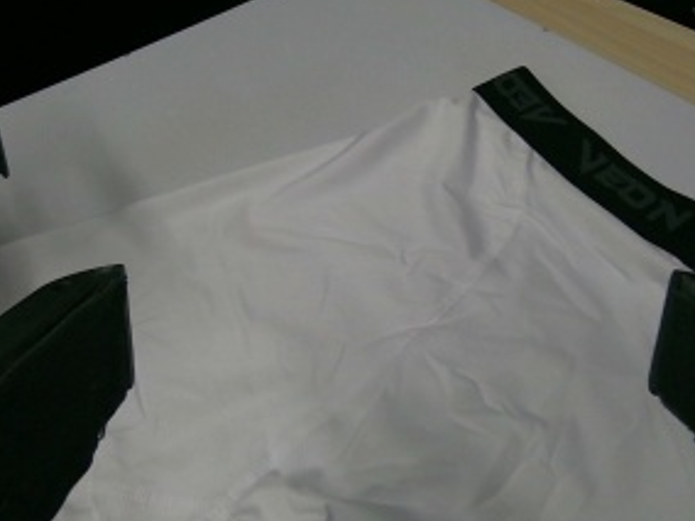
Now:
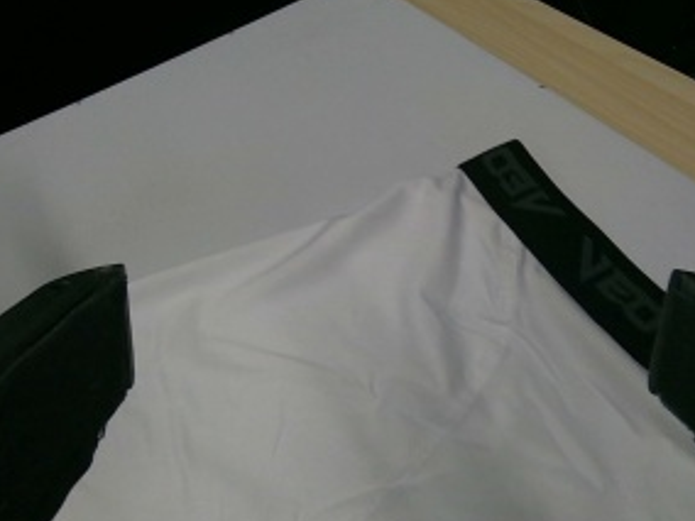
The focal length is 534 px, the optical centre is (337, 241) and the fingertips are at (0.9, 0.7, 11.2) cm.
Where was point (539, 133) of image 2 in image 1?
[544, 64]
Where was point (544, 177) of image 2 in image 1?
[548, 95]
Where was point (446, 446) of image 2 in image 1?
[469, 296]
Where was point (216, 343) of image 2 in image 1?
[265, 231]
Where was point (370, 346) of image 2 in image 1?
[400, 227]
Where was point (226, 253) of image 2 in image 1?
[270, 162]
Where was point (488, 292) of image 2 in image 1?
[501, 184]
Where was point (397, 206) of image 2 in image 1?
[419, 121]
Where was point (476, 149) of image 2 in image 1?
[488, 75]
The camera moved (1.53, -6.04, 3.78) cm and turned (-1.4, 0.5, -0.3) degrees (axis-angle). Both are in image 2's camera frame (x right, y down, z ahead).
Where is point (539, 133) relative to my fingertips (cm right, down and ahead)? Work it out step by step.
In image 1: (544, 64)
Lens distortion: small
Corrected for the turn = (544, 64) rotated by (1.4, -0.5, 0.3) degrees = (541, 51)
Parallax in y = 51 - 133 = -82 px
Pixels from centre = 51 - 241 = -190 px
Depth = (focal length * move down - pixels from centre * move ahead) / parallax = (534 * (-6.04) - (-190) * 3.78) / (-82) = (-3225.36 - (-718.2)) / (-82) = -2507.16 / (-82) = 30.6 cm
Right of the camera ≈ 11.7 cm
Down from the camera ≈ -6.3 cm
From the fingertips = (right, down, depth) - fingertips = (11.7, -6.3, 30.6) - (0.9, 0.7, 11.2) = (10.8, -7.0, 19.4) cm
Between the fingers? no
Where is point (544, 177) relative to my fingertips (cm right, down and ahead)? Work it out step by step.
In image 1: (548, 95)
Lens distortion: small
Corrected for the turn = (548, 95) rotated by (1.4, -0.5, 0.3) degrees = (545, 83)
Parallax in y = 83 - 177 = -94 px
Pixels from centre = 83 - 241 = -158 px
Depth = (focal length * move down - pixels from centre * move ahead) / parallax = (534 * (-6.04) - (-158) * 3.78) / (-94) = (-3225.36 - (-597.24)) / (-94) = -2628.12 / (-94) = 28.0 cm
Right of the camera = (x - centre x) * depth / focal length = (544 - 337) * 28.0 / 534 = 10.9 cm
Down from the camera = (y - centre y) * depth / focal length = (177 - 241) * 28.0 / 534 = -3.4 cm
From the fingertips = (right, down, depth) - fingertips = (10.9, -3.4, 28.0) - (0.9, 0.7, 11.2) = (10.0, -4.1, 16.8) cm
Between the fingers? no
